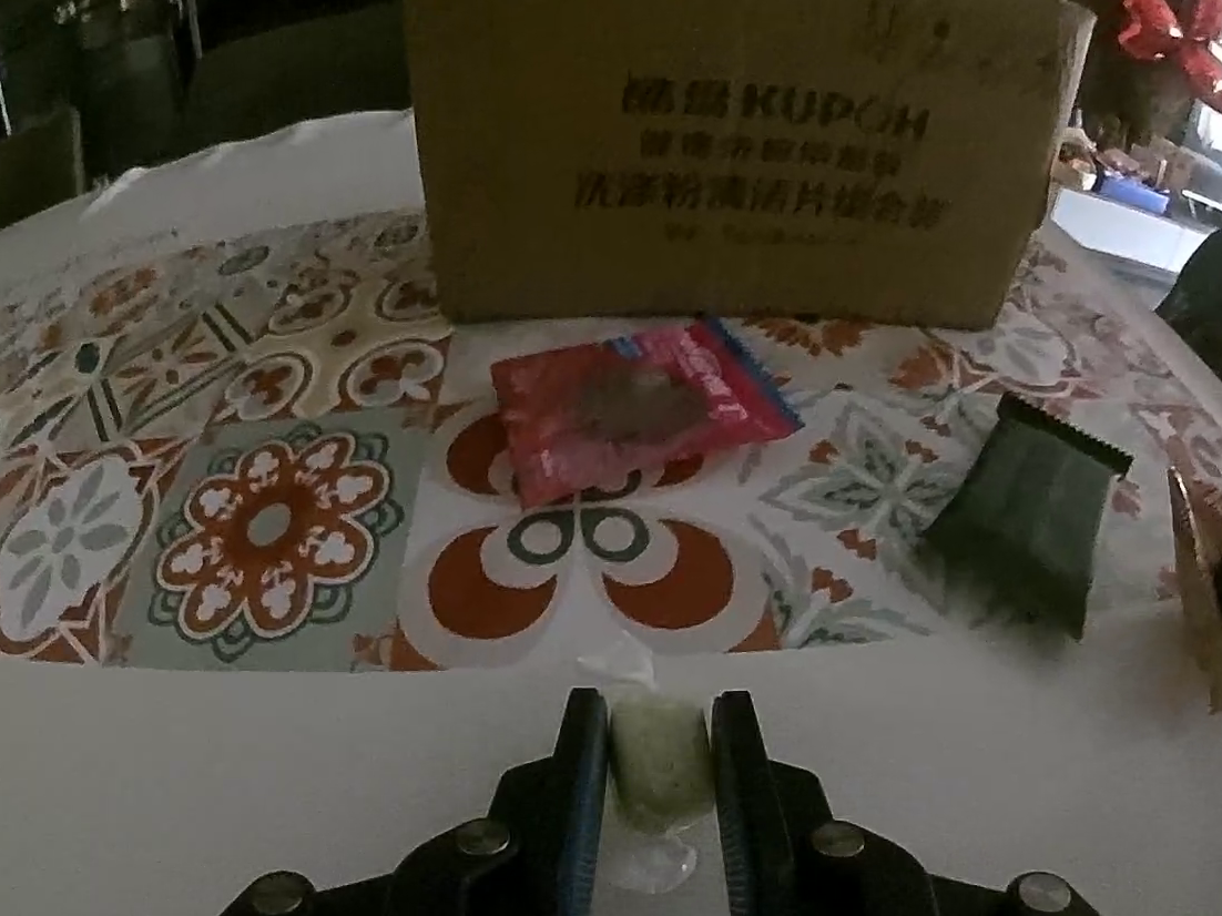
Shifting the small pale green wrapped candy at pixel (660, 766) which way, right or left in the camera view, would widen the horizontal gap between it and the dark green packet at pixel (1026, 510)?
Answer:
left
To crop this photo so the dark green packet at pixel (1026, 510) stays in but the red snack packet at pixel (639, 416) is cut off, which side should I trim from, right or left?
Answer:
left
